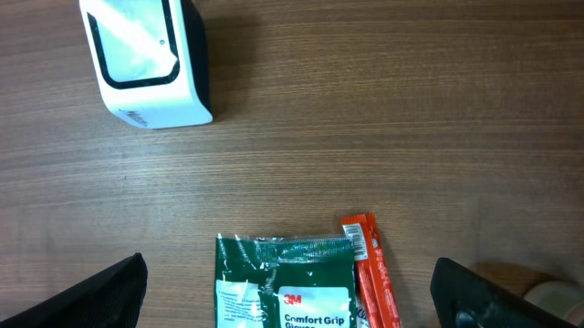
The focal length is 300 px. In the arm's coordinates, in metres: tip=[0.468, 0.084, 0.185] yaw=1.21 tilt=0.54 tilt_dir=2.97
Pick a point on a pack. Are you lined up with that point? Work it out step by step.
Pack: pixel (285, 277)
Spot straight below the gripper: (312, 218)
Offset right in the image ≈ -0.023 m
Offset up in the image ≈ -0.050 m
Image right, in the arm's axes = (cos(yaw), sin(yaw)) = (cos(1.21), sin(1.21)) = (0.353, 0.936)
Image up, in the arm's axes = (-sin(yaw), cos(yaw)) = (-0.936, 0.353)
Move = offset right × image right + offset up × image up = -0.023 × (0.353, 0.936) + (-0.050) × (-0.936, 0.353) = (0.039, -0.039) m
New position = tip + move = (0.468, 0.084) + (0.039, -0.039) = (0.507, 0.045) m
Distance to move = √(0.039² + (-0.039)²) = 0.055 m
Lined up (within 0.02 m)? 0.055 ≥ 0.02, so no
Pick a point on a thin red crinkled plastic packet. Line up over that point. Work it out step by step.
Thin red crinkled plastic packet: pixel (359, 226)
Spot straight below the gripper: (312, 218)
Offset right in the image ≈ 0.044 m
Offset up in the image ≈ -0.006 m
Image right, in the arm's axes = (cos(yaw), sin(yaw)) = (cos(1.21), sin(1.21)) = (0.353, 0.936)
Image up, in the arm's axes = (-sin(yaw), cos(yaw)) = (-0.936, 0.353)
Move = offset right × image right + offset up × image up = 0.044 × (0.353, 0.936) + (-0.006) × (-0.936, 0.353) = (0.021, 0.039) m
New position = tip + move = (0.468, 0.084) + (0.021, 0.039) = (0.489, 0.123) m
Distance to move = √(0.021² + 0.039²) = 0.044 m
Lined up before moving (within 0.02 m)? 0.044 ≥ 0.02, so no
